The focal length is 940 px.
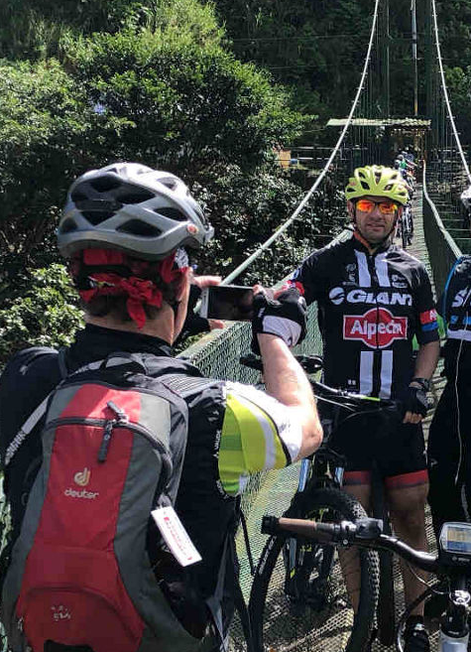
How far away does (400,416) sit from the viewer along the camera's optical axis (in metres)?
2.57

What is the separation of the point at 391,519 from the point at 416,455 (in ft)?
0.67

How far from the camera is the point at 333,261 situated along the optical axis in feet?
9.12

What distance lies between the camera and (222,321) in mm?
1531

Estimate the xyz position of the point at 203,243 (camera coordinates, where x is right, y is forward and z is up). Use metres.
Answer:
(-0.04, 1.36, 0.12)

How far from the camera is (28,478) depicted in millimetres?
1145

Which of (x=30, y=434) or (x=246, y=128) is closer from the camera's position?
(x=30, y=434)

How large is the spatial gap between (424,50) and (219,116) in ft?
58.5

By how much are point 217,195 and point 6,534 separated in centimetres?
1254

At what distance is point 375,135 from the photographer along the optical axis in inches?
771

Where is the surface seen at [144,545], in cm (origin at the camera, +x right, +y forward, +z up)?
(-10, 105, -24)

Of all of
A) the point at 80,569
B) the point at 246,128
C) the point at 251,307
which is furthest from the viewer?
the point at 246,128

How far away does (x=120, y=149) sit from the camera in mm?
14185

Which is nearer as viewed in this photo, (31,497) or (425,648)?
(31,497)

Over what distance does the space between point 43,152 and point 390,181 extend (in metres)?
12.7

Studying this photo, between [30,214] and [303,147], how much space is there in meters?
7.39

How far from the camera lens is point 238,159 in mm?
14321

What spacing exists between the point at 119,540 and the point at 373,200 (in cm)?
193

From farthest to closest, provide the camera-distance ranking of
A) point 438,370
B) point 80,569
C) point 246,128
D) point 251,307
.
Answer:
1. point 246,128
2. point 438,370
3. point 251,307
4. point 80,569

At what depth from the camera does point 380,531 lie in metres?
1.49

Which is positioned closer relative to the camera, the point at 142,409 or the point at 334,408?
the point at 142,409

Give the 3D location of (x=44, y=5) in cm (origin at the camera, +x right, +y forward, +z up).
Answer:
(-556, 2886, 936)

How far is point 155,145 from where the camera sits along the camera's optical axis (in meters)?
14.0
